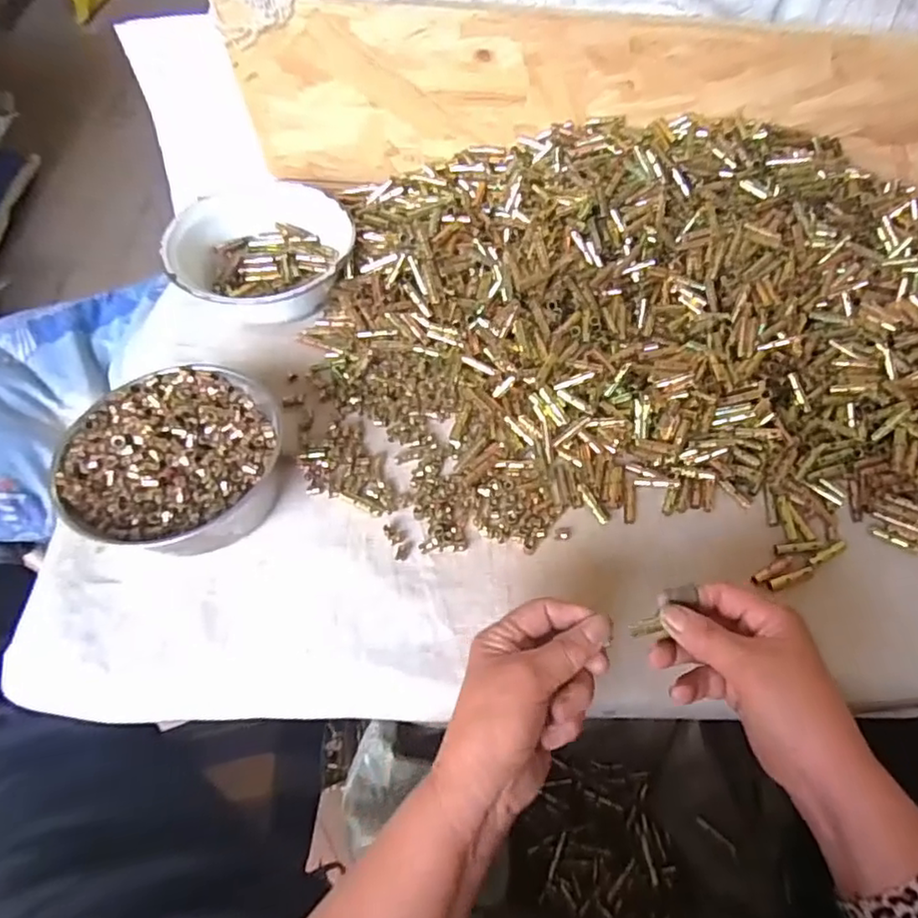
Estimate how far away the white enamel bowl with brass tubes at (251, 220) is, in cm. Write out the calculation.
Edge pixels: (160, 248), (353, 248)
True size ≈ 19.8 cm
Apparent size = 353 - 160 = 193 px
Focal length ≈ 610 px
Distance = focal length × true size / apparent size = 610 × 19.8 / 193 = 62.6 cm
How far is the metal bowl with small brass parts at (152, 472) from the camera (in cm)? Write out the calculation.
Edge pixels: (52, 463), (279, 463)
True size ≈ 18.3 cm
Apparent size = 279 - 52 = 227 px
Distance = focal length × true size / apparent size = 610 × 18.3 / 227 = 49.2 cm
